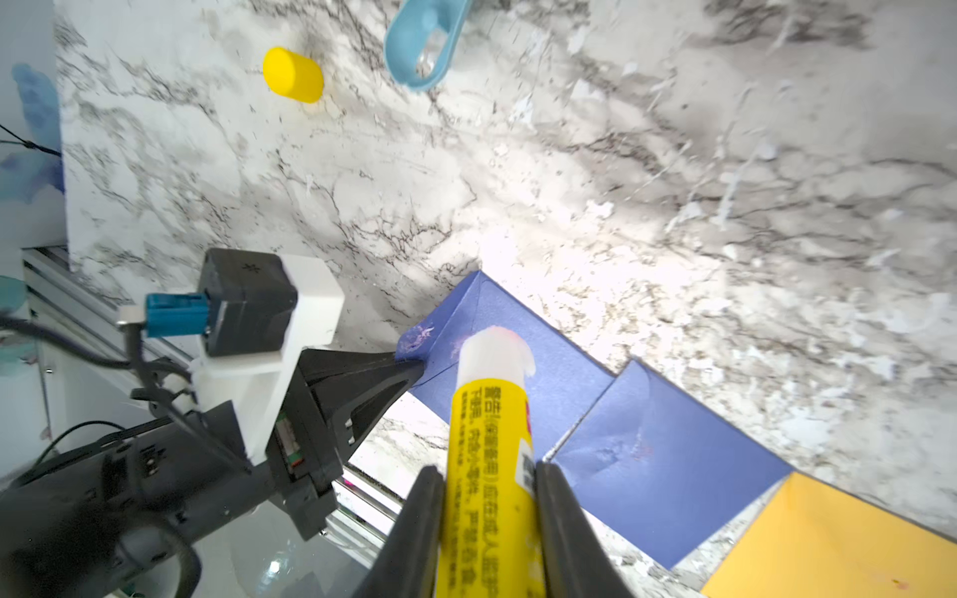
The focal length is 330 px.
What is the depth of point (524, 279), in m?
0.220
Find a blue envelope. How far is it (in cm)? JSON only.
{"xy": [663, 470], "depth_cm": 22.2}
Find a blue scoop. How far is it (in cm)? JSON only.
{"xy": [410, 36], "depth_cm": 17.4}
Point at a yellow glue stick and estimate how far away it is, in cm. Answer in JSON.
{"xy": [490, 549], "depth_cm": 6.1}
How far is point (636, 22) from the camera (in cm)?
17.2
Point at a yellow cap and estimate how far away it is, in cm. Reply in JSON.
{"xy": [294, 73], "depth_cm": 20.8}
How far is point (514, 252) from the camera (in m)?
0.218
